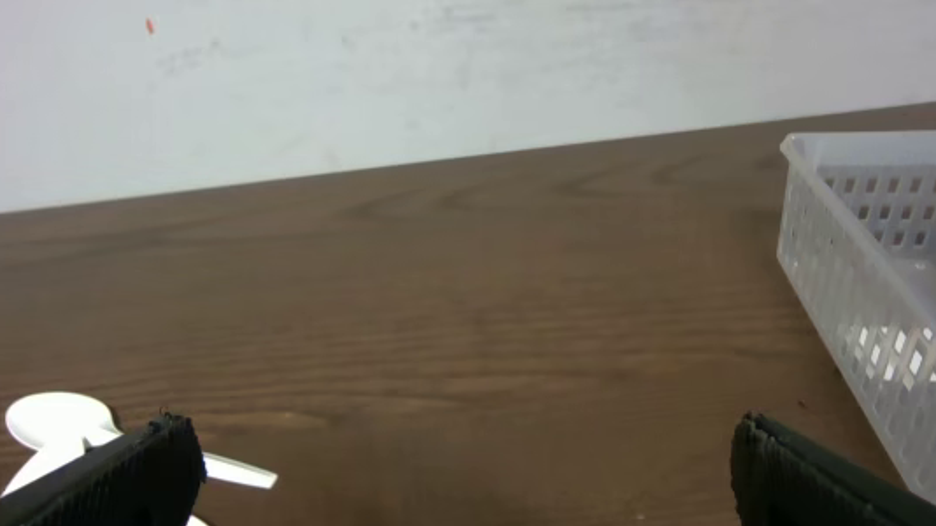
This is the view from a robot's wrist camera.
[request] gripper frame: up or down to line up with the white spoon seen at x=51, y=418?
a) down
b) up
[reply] a)
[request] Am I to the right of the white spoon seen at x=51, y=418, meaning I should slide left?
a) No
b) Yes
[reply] b)
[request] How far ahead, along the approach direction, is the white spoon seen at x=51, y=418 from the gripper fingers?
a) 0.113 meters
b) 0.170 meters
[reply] b)
